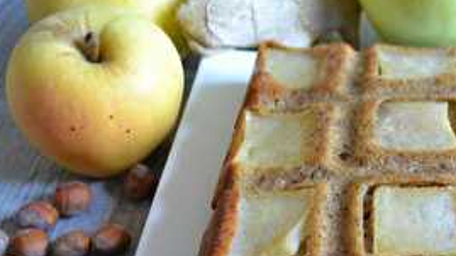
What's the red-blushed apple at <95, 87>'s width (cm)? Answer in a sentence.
My estimate is 7 centimeters.

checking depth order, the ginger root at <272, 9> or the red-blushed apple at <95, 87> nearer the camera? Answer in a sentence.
That's the red-blushed apple.

